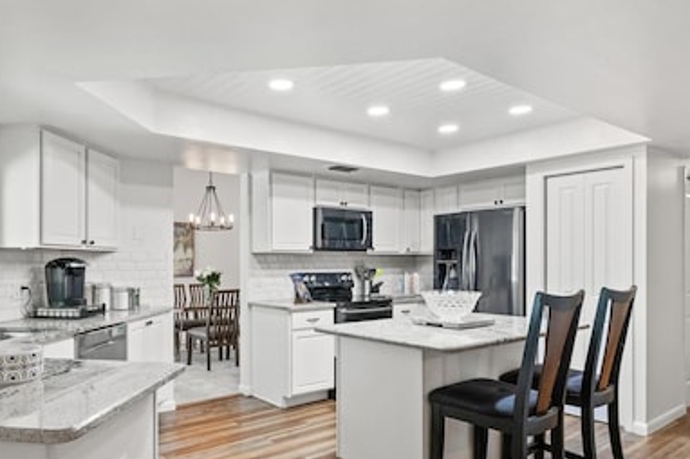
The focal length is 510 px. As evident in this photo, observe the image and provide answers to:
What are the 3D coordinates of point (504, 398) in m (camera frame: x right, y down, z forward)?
(0.72, 0.79, 2.44)

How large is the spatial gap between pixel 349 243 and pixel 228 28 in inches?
142

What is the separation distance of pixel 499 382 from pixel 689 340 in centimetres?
305

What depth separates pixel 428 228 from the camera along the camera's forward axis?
20.2 ft

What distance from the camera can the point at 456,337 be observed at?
2.66m

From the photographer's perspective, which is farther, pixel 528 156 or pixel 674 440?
pixel 528 156

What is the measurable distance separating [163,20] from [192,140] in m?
1.86

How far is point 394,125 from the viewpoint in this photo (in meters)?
4.48

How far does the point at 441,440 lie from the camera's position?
99.6 inches

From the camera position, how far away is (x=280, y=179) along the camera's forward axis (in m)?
4.87

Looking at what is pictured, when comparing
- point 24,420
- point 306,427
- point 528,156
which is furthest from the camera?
point 528,156

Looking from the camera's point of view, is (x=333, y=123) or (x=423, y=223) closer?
(x=333, y=123)

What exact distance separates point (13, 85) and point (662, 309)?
4731 mm

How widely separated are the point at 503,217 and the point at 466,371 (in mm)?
2509

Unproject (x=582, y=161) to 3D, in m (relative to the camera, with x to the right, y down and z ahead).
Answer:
(1.89, -0.53, 4.52)

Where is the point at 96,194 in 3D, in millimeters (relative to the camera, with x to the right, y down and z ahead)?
(-1880, -267, 3663)

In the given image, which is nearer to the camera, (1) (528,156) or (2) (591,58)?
(2) (591,58)

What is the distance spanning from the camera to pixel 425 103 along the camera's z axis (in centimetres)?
388

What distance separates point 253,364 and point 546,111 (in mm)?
3226

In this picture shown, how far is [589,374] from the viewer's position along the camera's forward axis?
8.69 ft

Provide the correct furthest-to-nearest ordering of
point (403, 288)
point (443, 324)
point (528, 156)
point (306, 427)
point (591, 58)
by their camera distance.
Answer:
point (403, 288) > point (528, 156) > point (306, 427) > point (443, 324) > point (591, 58)

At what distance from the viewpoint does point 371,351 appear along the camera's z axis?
2.84 metres

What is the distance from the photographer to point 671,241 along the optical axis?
4498 mm
